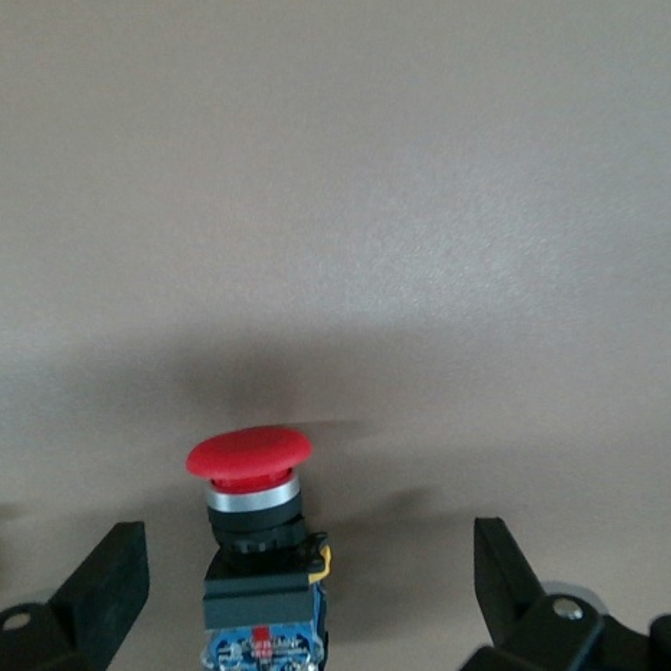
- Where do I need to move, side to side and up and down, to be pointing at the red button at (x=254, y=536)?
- left: 0.7 inches / down: 0.3 inches
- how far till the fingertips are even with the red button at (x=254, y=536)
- 0.4 inches
